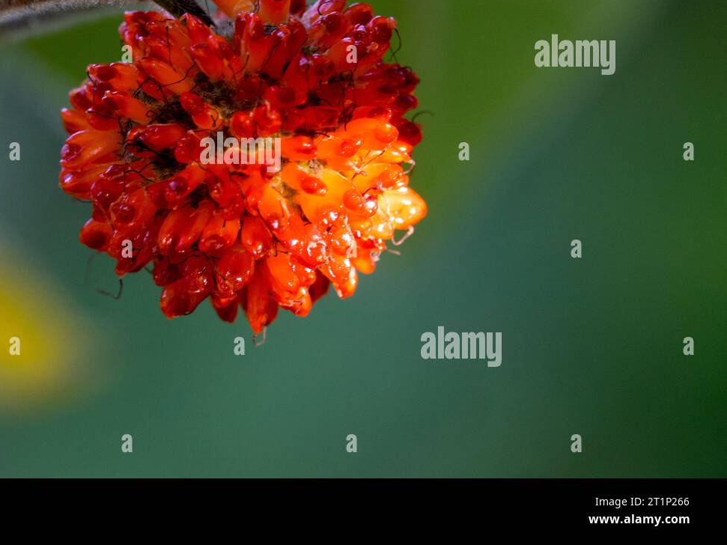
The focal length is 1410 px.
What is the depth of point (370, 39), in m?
0.11
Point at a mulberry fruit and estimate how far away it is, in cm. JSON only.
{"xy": [246, 147], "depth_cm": 10.5}
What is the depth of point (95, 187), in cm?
10.9
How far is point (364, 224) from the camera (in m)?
0.11
